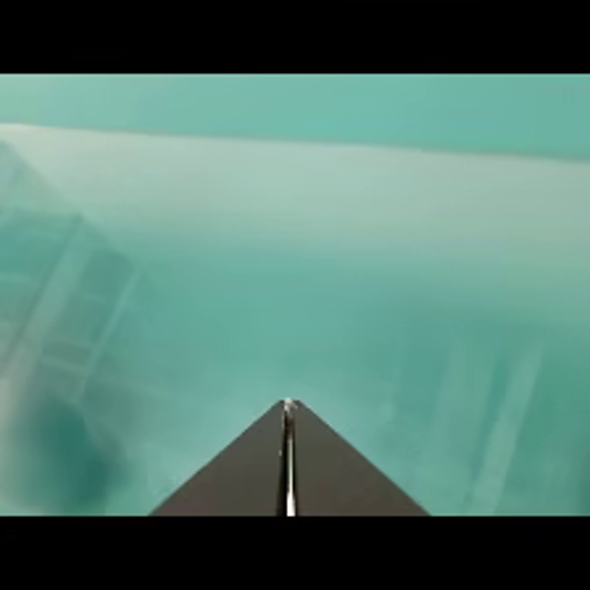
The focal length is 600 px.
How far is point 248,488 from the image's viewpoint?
113 mm

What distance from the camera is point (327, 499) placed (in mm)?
115

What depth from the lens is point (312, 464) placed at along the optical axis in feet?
0.43

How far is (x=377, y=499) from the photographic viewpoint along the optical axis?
0.11 m

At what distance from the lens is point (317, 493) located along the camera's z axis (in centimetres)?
12.4

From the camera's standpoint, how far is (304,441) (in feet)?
0.47

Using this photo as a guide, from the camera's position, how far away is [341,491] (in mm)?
113

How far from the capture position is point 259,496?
11.2cm
